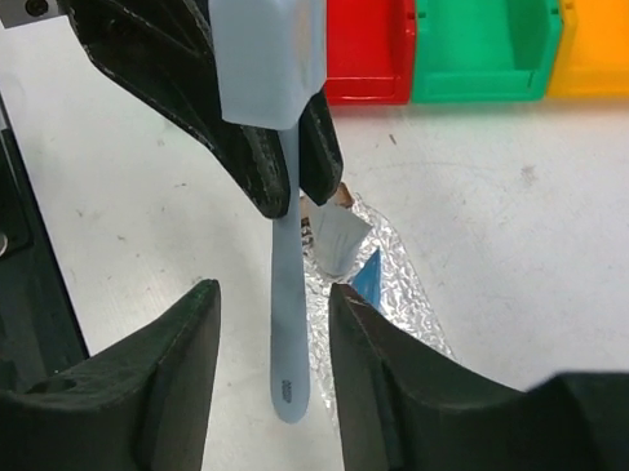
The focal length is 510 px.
For my depth test, please say which of the spot at pixel (371,460) and the spot at pixel (167,48) is the farther object.
Answer:
spot at pixel (167,48)
Quick one: depth of the spot at pixel (478,292)? (Unit: cm)
Answer:
46
Using depth, how far is the spot at pixel (21,142) from the spot at pixel (167,48)? (Unit: cm)
Answer:
48
distance camera the spot at pixel (158,290)
(Unit: cm)
Answer:
47
Tell me the distance from the viewpoint to the spot at pixel (29,160). (Unit: cm)
Answer:
51
What distance is the spot at pixel (319,329) from the camera at? (Unit: cm)
Answer:
45
Depth of the spot at pixel (21,142) from the viewer? (Unit: cm)
Answer:
51
How far is the spot at pixel (319,329) to the spot at pixel (371,460)? (Unit: cm)
Answer:
37
